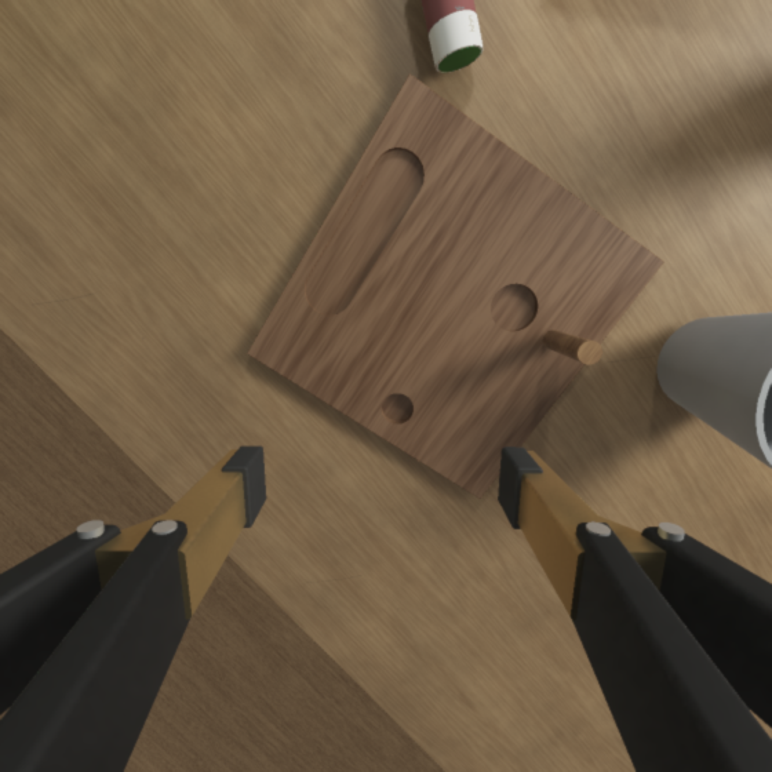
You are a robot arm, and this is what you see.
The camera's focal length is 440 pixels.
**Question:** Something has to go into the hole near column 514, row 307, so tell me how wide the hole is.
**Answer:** approximately 2.9 cm

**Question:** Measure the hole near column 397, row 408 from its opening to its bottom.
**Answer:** approximately 0.8 cm

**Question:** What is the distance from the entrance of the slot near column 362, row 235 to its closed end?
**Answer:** approximately 0.4 cm

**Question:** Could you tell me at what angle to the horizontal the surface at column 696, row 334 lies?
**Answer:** approximately 82°

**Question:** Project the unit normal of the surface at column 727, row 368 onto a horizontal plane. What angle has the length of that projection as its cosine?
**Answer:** approximately 8°

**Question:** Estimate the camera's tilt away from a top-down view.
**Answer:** approximately 13°

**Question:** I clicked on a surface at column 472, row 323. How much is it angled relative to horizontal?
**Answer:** approximately 0°

